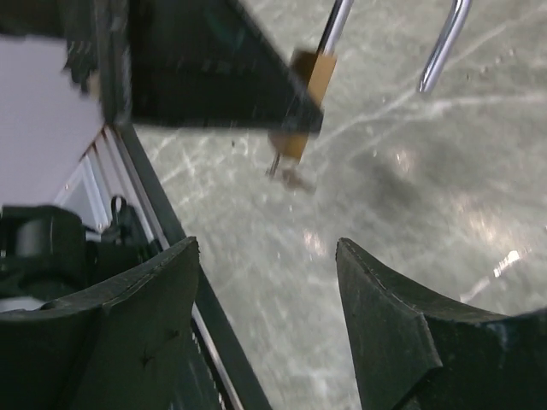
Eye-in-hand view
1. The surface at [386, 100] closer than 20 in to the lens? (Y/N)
Y
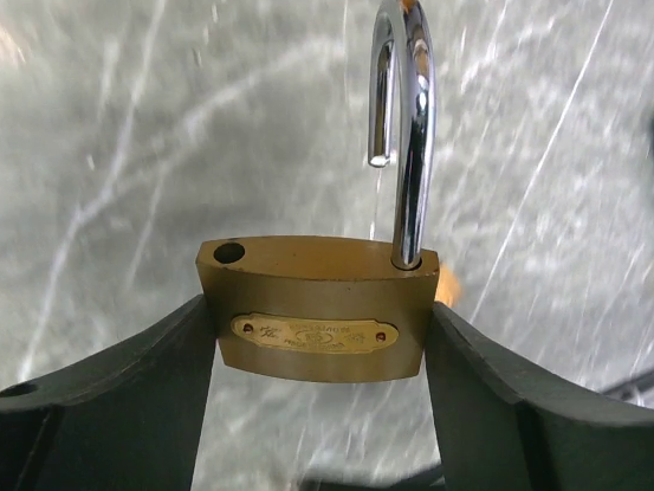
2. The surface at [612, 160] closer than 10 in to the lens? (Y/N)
N
